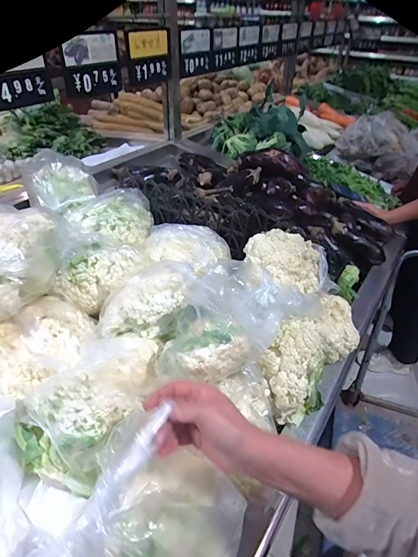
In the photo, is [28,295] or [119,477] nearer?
[119,477]

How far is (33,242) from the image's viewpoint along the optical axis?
0.59 metres

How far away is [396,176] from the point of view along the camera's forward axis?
1499 millimetres

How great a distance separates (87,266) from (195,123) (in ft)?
3.98

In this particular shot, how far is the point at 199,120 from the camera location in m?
1.76

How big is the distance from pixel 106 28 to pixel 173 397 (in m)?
1.16

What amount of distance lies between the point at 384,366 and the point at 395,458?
152.8cm

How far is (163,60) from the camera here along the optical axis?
1.26 metres

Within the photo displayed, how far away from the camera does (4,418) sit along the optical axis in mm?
454

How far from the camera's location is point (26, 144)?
1398mm

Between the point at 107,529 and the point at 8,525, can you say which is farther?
the point at 8,525

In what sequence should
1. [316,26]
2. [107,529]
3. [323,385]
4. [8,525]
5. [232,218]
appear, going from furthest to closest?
[316,26]
[232,218]
[323,385]
[8,525]
[107,529]

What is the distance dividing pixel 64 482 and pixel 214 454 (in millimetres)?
225

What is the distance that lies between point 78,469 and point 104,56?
1.09m

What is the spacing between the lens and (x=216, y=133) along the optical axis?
1.60 m

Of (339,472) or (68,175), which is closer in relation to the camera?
(339,472)

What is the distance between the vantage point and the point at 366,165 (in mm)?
1568

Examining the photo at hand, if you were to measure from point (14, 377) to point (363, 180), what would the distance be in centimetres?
137.2

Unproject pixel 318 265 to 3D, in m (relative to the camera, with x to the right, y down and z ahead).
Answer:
(0.233, -0.028, 0.759)

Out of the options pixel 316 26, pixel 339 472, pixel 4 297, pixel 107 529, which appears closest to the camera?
pixel 107 529

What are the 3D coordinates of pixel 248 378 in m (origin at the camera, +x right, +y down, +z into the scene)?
(0.065, 0.167, 0.594)

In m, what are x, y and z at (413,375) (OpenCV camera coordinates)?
(0.989, 0.470, 1.721)

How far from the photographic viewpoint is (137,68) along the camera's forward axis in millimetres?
1185
